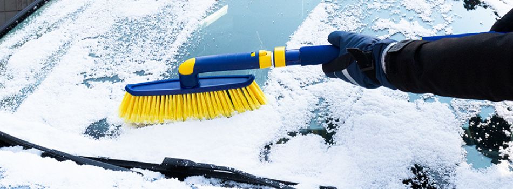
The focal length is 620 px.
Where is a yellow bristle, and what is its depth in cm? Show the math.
Position in the image: (190, 105)
Edges: (119, 112), (265, 98)
Apparent size = √((265 - 119)² + (112 - 98)²) = 147 px
Real size ≈ 25.4 cm
Distance = focal length × real size / apparent size = 620 × 25.4 / 147 = 107.1 cm
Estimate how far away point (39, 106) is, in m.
1.088
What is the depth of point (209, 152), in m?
0.984
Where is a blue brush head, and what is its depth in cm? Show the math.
Position in the image: (200, 87)
Edges: (126, 89), (254, 79)
Apparent size = √((254 - 126)² + (89 - 79)²) = 128 px
Real size ≈ 22.7 cm
Distance = focal length × real size / apparent size = 620 × 22.7 / 128 = 110.0 cm
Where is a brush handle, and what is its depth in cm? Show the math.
Position in the image: (264, 59)
Edges: (178, 72), (491, 31)
Apparent size = √((491 - 178)² + (72 - 31)²) = 316 px
Real size ≈ 52.8 cm
Distance = focal length × real size / apparent size = 620 × 52.8 / 316 = 103.6 cm
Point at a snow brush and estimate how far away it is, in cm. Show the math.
Position in the image: (219, 88)
Edges: (119, 110), (492, 32)
Apparent size = √((492 - 119)² + (110 - 32)²) = 381 px
Real size ≈ 66.0 cm
Distance = focal length × real size / apparent size = 620 × 66.0 / 381 = 107.4 cm
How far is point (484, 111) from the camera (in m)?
0.991
